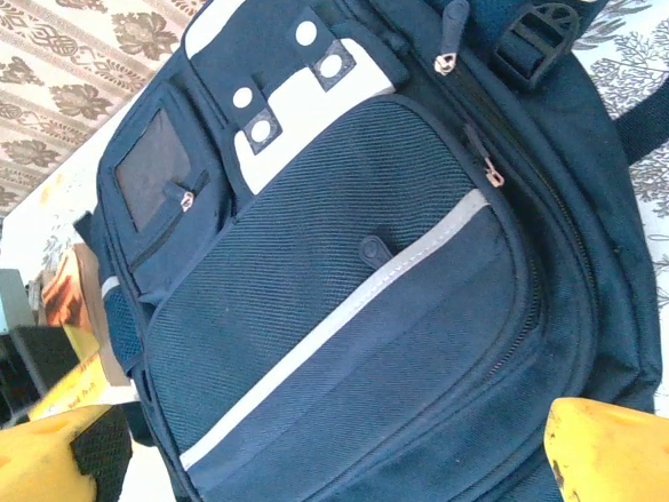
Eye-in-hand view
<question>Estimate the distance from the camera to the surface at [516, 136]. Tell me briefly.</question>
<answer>The surface at [516, 136] is at a depth of 20.2 centimetres.</answer>
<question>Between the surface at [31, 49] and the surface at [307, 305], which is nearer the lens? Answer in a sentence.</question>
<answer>In the depth comparison of the surface at [307, 305] and the surface at [31, 49], the closer one is the surface at [307, 305].</answer>
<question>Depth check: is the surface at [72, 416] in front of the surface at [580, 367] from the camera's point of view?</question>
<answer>Yes.</answer>
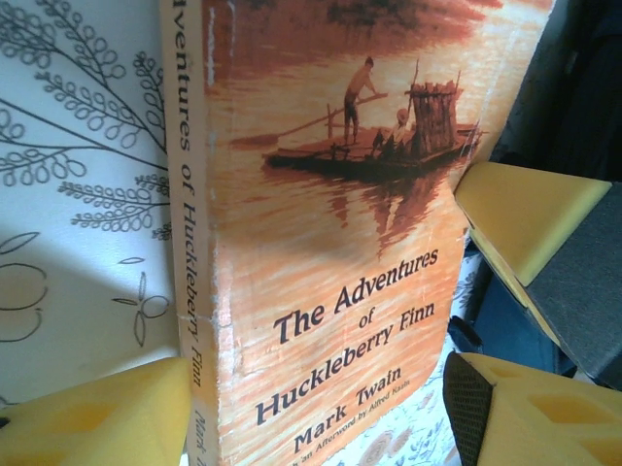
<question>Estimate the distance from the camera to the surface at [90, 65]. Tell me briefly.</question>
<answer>The surface at [90, 65] is at a depth of 6.4 centimetres.</answer>
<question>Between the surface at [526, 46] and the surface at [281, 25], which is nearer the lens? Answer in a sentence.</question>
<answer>In the depth comparison of the surface at [281, 25] and the surface at [526, 46], the closer one is the surface at [281, 25].</answer>
